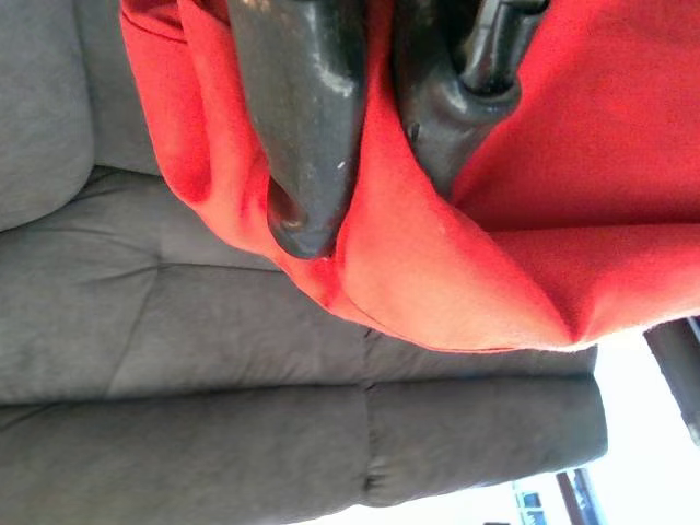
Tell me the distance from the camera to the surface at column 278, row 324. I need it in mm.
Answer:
Around 730 mm.
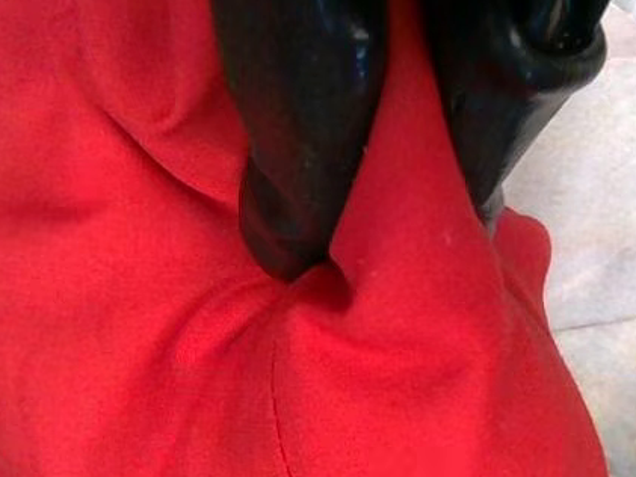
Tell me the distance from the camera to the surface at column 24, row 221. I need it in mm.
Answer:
Around 108 mm.
